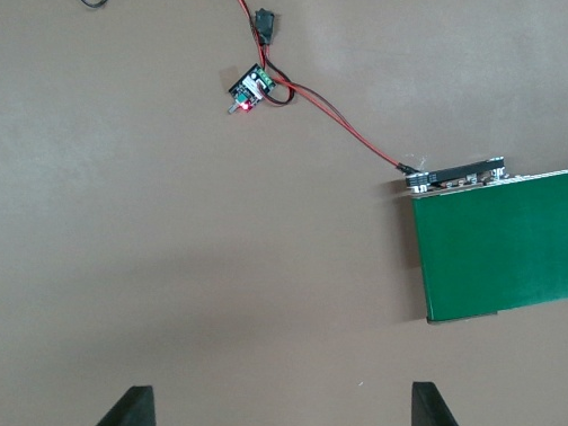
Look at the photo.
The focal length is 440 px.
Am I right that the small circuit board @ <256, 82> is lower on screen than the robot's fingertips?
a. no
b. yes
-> a
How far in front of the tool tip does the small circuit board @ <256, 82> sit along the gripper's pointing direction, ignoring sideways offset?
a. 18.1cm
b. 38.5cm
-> b
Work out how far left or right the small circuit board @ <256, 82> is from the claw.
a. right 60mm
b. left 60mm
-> b
